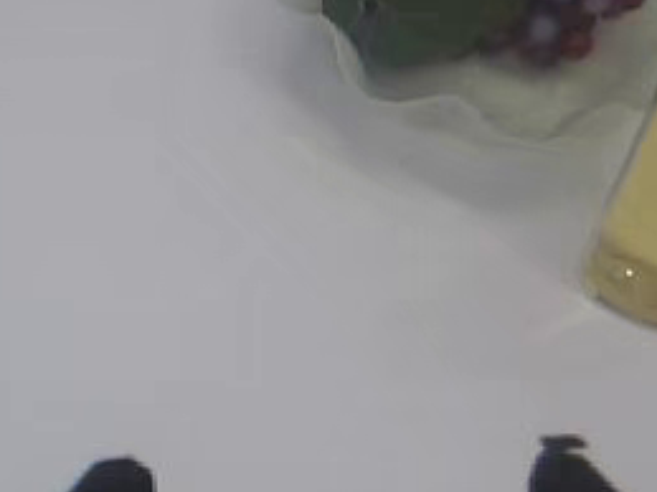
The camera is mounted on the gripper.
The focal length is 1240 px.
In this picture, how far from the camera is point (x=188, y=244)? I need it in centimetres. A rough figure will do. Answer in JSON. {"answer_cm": 54}
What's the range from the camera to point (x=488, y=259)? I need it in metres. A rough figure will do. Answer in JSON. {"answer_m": 0.56}
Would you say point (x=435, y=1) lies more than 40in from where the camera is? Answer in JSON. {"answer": false}
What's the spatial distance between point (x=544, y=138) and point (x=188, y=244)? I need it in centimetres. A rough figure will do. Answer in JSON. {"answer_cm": 19}
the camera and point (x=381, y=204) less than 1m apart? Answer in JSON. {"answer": true}
